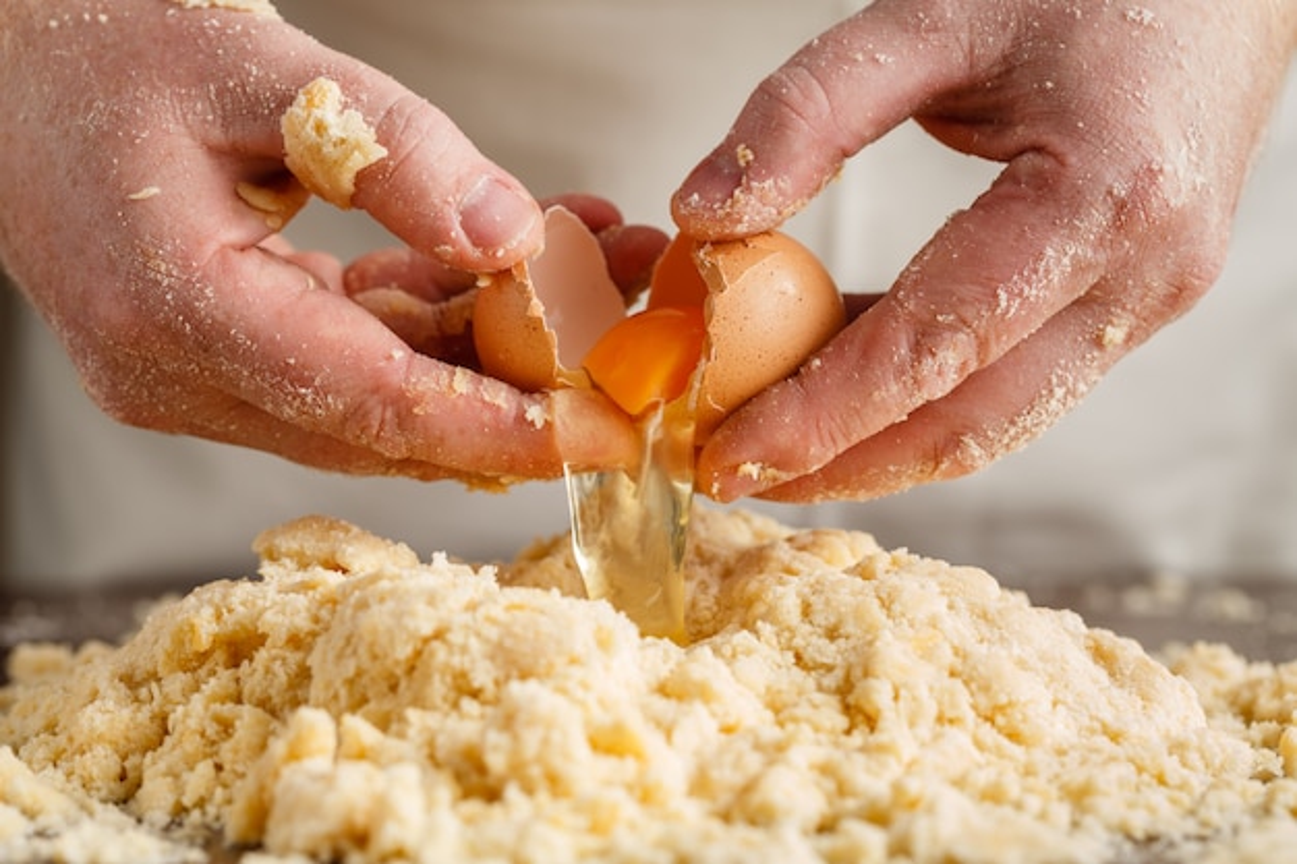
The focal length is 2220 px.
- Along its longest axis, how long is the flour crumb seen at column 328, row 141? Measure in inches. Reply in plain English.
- The true length of the flour crumb seen at column 328, row 141, not its pixel size, is 1.0 in.
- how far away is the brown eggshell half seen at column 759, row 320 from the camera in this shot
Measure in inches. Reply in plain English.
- The brown eggshell half seen at column 759, row 320 has a depth from the camera of 17.0 in.
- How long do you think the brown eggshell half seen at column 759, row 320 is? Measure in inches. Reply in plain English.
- A ruler laid along the brown eggshell half seen at column 759, row 320 would read about 1.7 in.
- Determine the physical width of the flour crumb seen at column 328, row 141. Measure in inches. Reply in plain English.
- The span of the flour crumb seen at column 328, row 141 from edge to edge is 0.7 in.
